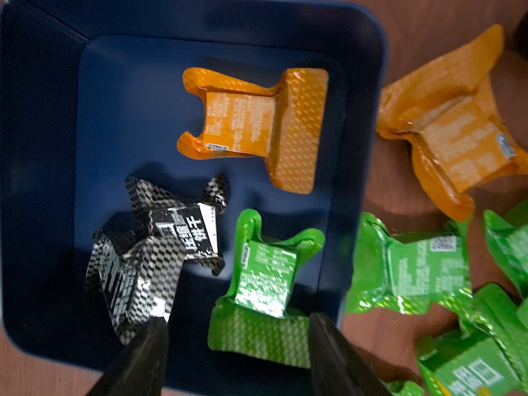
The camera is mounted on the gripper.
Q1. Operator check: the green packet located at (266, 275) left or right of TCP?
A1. From what I can see, right.

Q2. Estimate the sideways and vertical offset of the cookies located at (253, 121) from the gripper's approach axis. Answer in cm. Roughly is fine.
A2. The alignment correction needed for the cookies located at (253, 121) in the gripper's own frame is 1 cm to the right and 5 cm up.

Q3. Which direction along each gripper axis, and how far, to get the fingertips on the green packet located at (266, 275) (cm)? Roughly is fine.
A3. Move 1 cm to the right, 3 cm down and 6 cm forward.

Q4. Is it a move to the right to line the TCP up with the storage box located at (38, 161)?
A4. no

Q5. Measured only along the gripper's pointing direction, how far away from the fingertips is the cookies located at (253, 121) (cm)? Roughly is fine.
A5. 9 cm in the pointing direction.

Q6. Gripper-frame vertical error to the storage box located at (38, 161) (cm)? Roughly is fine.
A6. For the arm to point straight at the storage box located at (38, 161), its up/down shift in the tool frame is 3 cm up.

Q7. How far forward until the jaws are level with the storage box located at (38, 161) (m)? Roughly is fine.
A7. 0.09 m in the pointing direction.

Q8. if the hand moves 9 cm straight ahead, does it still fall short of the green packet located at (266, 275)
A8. no

